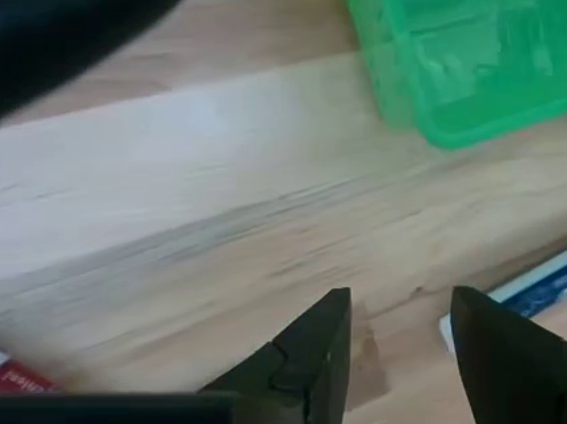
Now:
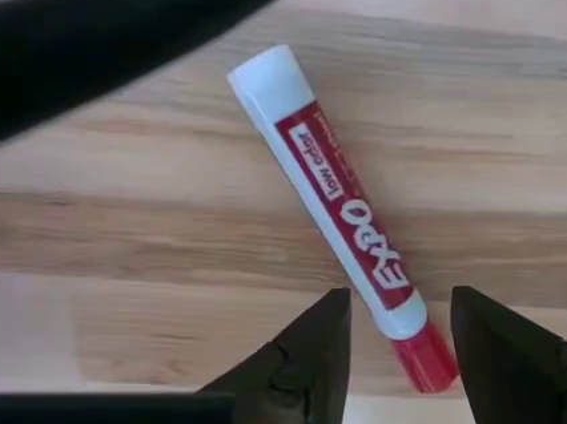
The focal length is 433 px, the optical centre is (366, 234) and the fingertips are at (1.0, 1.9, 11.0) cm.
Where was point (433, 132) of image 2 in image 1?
[143, 330]
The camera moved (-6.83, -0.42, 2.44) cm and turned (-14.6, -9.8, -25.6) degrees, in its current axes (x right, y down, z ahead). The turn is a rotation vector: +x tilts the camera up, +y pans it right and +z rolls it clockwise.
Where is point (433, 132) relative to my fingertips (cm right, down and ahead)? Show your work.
Match in image 1: (143, 330)
Lens distortion: small
Corrected for the turn = (143, 330) rotated by (14.6, 9.8, 25.6) degrees = (233, 136)
Shift in x = 233 − 433 = -200 px
Pixels from centre = 233 − 366 = -133 px
Depth = (focal length × move right − pixels from centre × move ahead) ÷ shift = (433 × (-6.83) − (-133) × 2.44) ÷ (-200) = (-2957.39 − (-324.52)) ÷ (-200) = -2632.87 ÷ (-200) = 13.2 cm
Right of the camera = (x − centre x) × depth ÷ focal length = (433 − 366) × 13.2 ÷ 433 = 2.0 cm
Down from the camera = (y − centre y) × depth ÷ focal length = (132 − 234) × 13.2 ÷ 433 = -3.1 cm
From the fingertips = (right, down, depth) − fingertips = (2.0, -3.1, 13.2) − (1.0, 1.9, 11.0) = (1.0, -5.0, 2.2) cm
Between the fingers? no
